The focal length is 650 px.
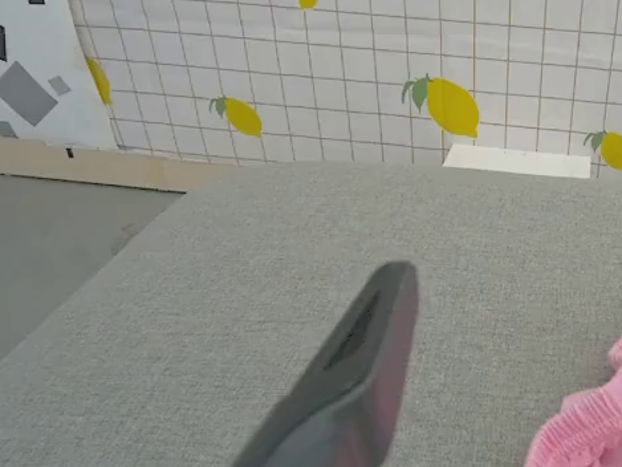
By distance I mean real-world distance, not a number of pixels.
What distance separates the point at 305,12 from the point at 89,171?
473 millimetres

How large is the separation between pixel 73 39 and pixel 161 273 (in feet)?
2.428

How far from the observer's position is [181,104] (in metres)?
1.043

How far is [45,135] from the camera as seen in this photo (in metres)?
1.162

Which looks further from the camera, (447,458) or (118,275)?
(118,275)

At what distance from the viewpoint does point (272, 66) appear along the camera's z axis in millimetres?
953

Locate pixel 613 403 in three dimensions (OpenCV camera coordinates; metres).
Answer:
(0.104, 0.061, 0.214)

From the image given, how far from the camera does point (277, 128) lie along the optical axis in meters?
1.003

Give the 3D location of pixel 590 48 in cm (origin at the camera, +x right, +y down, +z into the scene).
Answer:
(34.0, -23.6, 76.8)

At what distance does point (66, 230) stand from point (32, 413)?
32.04 inches

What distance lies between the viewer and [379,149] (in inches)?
37.26

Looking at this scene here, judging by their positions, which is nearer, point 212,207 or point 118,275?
point 118,275

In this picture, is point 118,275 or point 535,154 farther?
point 535,154

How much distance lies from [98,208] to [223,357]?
0.865m

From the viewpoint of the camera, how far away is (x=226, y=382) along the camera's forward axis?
0.312 metres

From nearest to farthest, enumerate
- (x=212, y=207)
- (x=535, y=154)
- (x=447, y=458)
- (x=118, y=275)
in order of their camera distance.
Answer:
(x=447, y=458) → (x=118, y=275) → (x=212, y=207) → (x=535, y=154)

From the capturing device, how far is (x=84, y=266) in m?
1.014

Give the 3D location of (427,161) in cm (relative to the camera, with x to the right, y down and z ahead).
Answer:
(16.1, -10.5, 94.0)

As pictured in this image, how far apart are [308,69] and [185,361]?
66.8cm

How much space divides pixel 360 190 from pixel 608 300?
19.3 cm

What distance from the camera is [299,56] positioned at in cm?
93.1

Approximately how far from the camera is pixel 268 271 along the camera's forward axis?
1.255 feet

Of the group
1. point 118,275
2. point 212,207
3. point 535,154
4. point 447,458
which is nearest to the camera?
point 447,458
